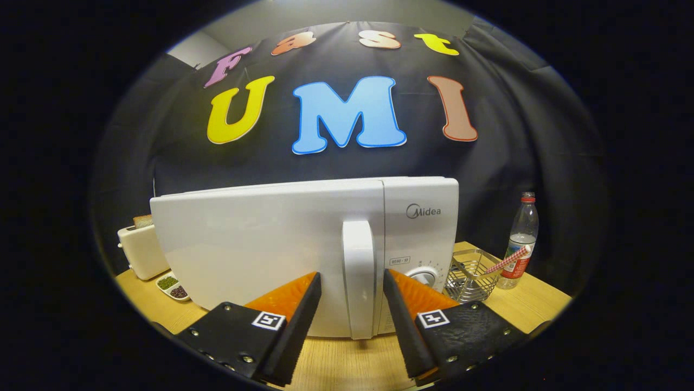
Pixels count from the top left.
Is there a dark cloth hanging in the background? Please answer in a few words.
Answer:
Yes, a black cloth.
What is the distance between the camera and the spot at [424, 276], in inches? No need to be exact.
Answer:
Close to 5 inches.
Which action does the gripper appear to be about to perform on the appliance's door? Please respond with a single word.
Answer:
Opening
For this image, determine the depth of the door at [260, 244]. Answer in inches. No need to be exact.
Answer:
It's roughly 5 inches from the lens.
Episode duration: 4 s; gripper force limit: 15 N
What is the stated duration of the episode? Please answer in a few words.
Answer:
4 s
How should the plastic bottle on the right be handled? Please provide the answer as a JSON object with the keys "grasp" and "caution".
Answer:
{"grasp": "Hold it around the body and keep it upright", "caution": "Avoid squeezing it too hard, as the plastic may deform"}
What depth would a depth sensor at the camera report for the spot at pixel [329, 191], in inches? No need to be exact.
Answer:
It's roughly 5 inches from the lens.
